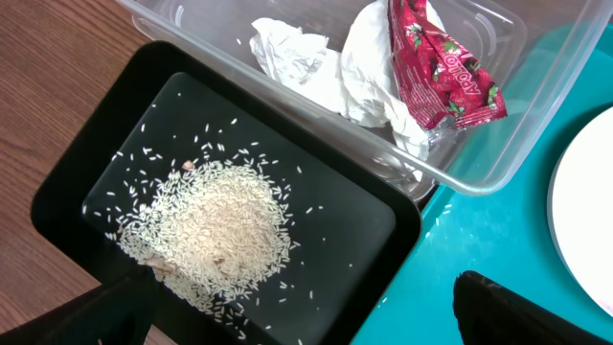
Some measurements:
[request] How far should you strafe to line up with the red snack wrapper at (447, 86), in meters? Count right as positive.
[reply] +0.095
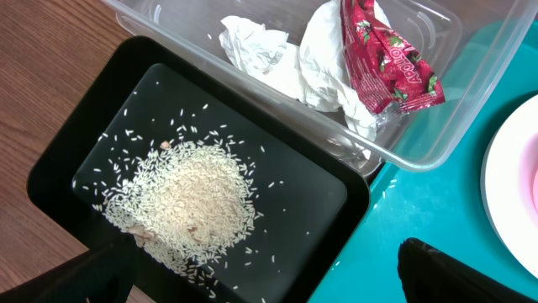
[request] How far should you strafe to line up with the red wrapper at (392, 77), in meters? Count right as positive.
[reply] +0.095
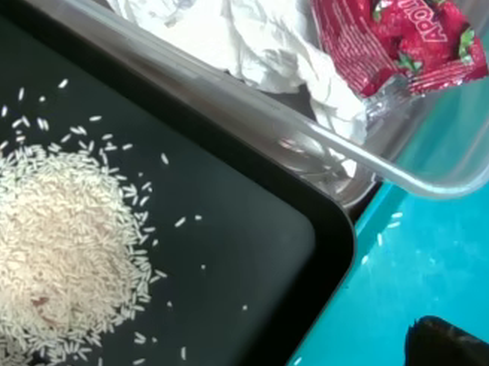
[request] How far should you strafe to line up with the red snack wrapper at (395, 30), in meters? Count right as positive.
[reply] +0.095
